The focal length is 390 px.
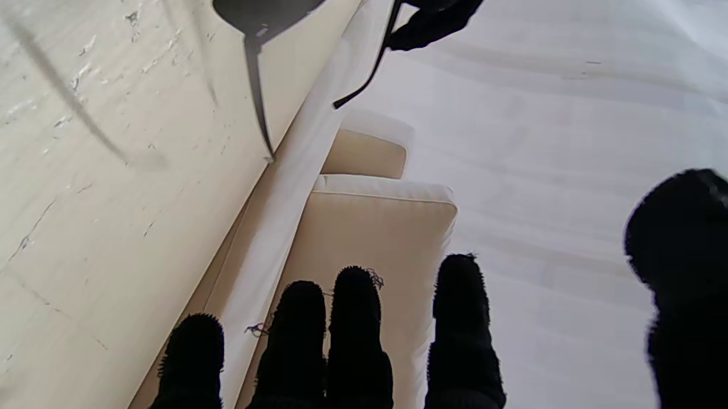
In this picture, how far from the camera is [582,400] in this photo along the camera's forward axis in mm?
495

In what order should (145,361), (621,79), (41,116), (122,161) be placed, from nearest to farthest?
(41,116)
(122,161)
(145,361)
(621,79)

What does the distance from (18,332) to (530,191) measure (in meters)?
0.613

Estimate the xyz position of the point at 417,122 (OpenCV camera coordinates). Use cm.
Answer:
(9.1, -13.8, 65.8)

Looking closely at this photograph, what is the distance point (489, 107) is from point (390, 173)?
235mm

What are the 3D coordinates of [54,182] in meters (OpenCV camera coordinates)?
(-0.162, -0.011, 0.206)

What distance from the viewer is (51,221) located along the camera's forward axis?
213mm

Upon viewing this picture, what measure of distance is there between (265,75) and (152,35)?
184 millimetres

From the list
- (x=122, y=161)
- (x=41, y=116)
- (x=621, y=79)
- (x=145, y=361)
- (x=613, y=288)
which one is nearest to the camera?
(x=41, y=116)

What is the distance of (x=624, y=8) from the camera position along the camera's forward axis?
745mm

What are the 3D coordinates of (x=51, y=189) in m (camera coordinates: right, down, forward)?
(-0.164, -0.008, 0.206)

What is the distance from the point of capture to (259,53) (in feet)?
1.269

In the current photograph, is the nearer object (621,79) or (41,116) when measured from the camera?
(41,116)

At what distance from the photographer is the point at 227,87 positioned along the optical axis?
34.8 cm

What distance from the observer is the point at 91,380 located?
0.297 metres

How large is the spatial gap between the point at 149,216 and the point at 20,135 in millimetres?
128

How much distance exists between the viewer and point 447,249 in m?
0.571

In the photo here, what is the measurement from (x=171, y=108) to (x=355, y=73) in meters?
0.446

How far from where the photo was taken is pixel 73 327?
0.846 feet

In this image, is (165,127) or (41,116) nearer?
(41,116)

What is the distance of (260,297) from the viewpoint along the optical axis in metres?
0.482

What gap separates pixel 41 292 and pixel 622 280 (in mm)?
646

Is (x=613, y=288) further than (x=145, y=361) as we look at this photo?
Yes
